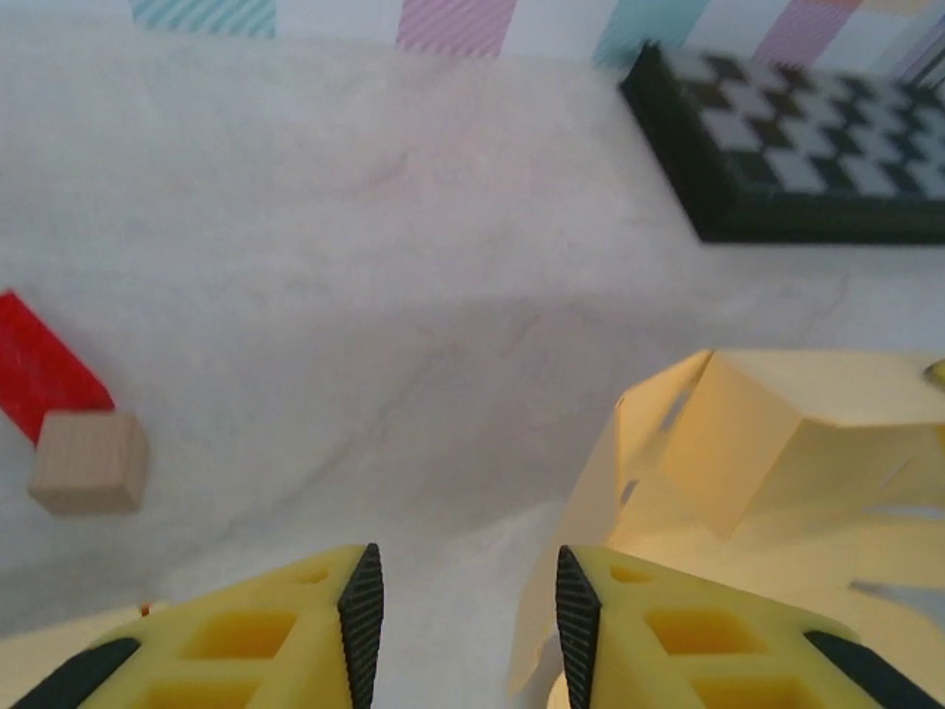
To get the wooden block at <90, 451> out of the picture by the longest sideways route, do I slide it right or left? Right.
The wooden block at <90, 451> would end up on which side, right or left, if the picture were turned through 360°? Left.
